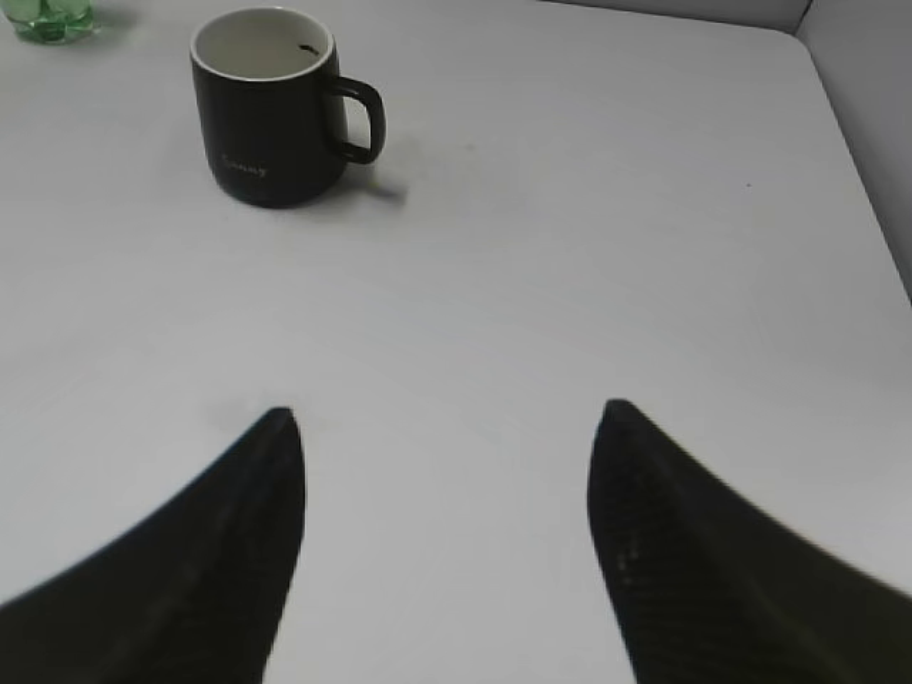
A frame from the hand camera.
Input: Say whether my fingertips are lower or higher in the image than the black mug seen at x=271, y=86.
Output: Lower
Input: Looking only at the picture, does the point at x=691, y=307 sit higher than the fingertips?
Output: Yes
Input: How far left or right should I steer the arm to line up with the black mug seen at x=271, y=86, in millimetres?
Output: Left 91 mm
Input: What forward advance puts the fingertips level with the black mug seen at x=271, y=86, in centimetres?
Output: Approx. 29.5 cm
